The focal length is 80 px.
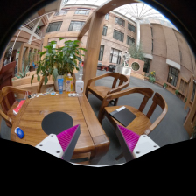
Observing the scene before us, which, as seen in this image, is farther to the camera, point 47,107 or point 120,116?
point 120,116

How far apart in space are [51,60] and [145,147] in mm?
1274

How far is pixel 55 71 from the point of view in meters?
0.862

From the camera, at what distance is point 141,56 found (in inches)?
253.82

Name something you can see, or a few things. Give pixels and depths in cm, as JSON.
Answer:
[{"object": "wooden table", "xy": [88, 122], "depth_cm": 44.9}, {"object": "potted plant", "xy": [57, 57], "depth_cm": 93.0}, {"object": "dark round mat", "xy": [57, 122], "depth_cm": 39.8}]

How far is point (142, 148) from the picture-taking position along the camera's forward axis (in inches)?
2.45

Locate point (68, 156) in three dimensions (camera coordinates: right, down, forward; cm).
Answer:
(-3.7, 7.4, 6.9)

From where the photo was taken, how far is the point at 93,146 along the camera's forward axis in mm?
315

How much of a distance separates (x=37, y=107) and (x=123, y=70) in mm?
5528

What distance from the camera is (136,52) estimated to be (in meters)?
6.710

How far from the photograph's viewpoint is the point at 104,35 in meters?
5.354

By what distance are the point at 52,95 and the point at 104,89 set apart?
98.7cm

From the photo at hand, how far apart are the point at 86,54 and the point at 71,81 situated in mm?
1296

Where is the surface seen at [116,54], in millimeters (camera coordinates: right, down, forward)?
(1795, -4348, 6710)

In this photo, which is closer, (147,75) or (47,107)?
(47,107)

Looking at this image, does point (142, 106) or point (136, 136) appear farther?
point (142, 106)

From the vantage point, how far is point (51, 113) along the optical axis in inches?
17.94

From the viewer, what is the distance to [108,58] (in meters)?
6.657
